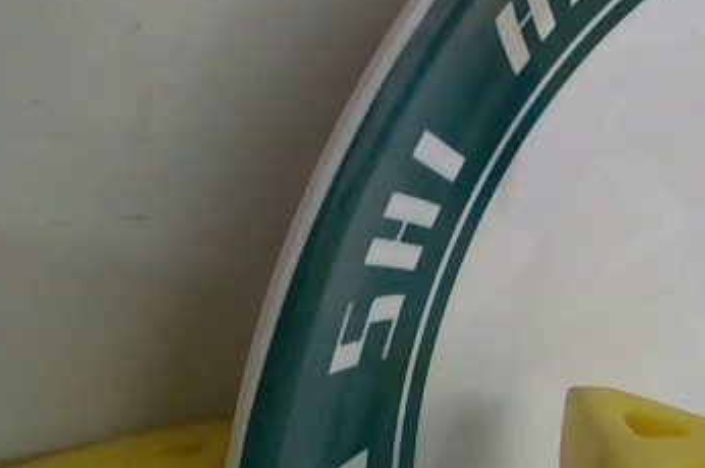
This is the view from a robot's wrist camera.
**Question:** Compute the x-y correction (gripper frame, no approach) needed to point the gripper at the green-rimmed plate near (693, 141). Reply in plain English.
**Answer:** To line the gripper up with the green-rimmed plate near (693, 141) in its own frame, it should move 0.038m right and 0.024m up.

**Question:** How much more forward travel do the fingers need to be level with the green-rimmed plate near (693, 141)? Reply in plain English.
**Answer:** Only counting the approach direction, the green-rimmed plate is forward of the fingertip plane by 0.028m.

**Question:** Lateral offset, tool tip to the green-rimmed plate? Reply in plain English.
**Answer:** The horizontal offset in the image from the tool tip to the green-rimmed plate is 0.038m right.

